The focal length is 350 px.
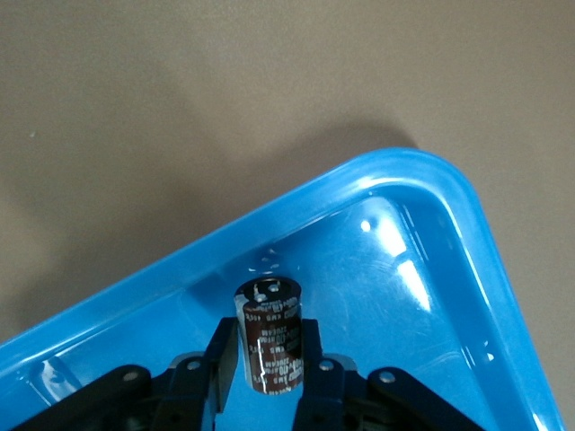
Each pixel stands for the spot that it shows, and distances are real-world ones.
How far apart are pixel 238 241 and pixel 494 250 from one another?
0.329 ft

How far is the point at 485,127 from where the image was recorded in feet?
0.504

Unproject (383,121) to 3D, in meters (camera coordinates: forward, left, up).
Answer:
(0.152, -0.041, 0.043)

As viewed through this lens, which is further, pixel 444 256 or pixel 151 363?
pixel 151 363

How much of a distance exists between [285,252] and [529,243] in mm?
121

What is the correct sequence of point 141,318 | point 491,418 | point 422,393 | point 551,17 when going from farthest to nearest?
point 491,418 → point 141,318 → point 551,17 → point 422,393

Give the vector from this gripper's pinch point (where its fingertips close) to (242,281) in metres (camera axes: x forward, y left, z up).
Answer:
(0.006, 0.013, 0.032)

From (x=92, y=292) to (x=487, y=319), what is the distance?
0.187 meters

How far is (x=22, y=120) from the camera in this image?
0.490 ft

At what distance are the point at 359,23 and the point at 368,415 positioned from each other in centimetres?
14.3

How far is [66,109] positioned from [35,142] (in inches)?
0.85

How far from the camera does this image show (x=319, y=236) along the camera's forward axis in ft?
0.539

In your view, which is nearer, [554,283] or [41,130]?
[41,130]

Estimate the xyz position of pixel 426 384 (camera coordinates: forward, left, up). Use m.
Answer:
(0.193, -0.076, -0.092)

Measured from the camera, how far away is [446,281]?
16.3 cm

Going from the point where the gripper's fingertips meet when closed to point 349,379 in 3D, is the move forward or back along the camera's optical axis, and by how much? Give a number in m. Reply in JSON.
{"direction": "back", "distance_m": 0.048}

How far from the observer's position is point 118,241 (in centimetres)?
16.7

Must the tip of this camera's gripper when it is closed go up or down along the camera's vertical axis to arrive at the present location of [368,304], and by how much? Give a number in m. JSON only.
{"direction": "up", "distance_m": 0.019}

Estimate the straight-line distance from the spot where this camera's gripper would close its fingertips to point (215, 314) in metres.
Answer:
0.033

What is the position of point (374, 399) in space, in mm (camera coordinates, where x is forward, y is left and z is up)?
(106, -26, -55)

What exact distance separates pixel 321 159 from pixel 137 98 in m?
0.083

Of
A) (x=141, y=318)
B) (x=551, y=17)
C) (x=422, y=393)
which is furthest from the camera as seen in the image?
(x=141, y=318)

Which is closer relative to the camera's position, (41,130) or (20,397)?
(41,130)

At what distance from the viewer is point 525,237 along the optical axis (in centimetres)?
17.0

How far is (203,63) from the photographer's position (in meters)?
0.144

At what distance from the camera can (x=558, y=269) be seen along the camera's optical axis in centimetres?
17.6

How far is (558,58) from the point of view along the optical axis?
14.5cm
